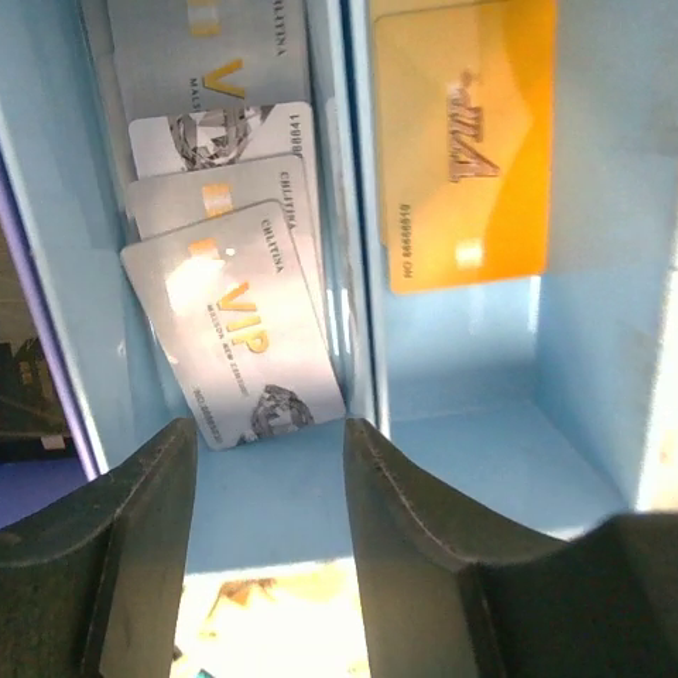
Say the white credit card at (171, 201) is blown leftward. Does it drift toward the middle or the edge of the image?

The edge.

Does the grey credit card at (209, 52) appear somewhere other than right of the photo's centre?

Yes.

